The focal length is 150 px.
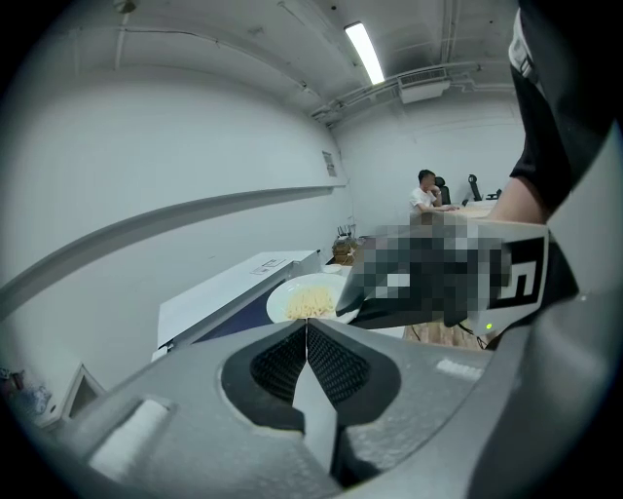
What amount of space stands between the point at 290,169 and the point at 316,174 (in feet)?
2.221

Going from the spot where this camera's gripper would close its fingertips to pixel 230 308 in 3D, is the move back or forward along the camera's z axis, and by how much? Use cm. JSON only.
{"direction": "forward", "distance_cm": 15.0}

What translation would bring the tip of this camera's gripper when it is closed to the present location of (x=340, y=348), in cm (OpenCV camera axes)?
(0.9, 0.1, -4.1)

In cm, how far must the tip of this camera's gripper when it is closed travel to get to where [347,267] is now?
75.9

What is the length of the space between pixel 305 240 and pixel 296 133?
1.779 m

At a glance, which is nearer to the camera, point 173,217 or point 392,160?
point 173,217

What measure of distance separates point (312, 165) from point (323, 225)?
1099 mm

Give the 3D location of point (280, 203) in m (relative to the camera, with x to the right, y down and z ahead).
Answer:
(-0.366, -0.591, 1.911)

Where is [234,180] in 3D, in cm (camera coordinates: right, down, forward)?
(-70.7, -63.5, 125.1)

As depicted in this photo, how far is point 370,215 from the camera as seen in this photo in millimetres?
3467

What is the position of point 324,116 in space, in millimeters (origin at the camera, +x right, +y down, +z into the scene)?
(362, -2869, 2589)

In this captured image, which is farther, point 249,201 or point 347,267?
point 249,201

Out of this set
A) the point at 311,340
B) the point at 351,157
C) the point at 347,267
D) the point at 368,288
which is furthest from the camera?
the point at 351,157

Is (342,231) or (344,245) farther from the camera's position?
(342,231)

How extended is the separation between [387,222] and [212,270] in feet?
11.784

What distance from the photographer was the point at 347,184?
11.371 feet

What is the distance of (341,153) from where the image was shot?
3.257 meters

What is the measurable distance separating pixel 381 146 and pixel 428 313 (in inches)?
150.32

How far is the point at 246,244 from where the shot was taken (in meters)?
1.497

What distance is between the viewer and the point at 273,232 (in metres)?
1.787

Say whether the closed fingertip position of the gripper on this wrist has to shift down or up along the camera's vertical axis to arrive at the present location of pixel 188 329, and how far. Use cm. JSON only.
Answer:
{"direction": "down", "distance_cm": 9.1}

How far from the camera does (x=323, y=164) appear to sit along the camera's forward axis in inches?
103.59

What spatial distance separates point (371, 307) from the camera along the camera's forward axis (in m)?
0.138

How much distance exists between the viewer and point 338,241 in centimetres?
295.8

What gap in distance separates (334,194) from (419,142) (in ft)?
7.276

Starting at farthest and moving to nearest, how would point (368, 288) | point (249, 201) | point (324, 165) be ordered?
point (324, 165), point (249, 201), point (368, 288)

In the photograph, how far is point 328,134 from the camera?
2987 mm
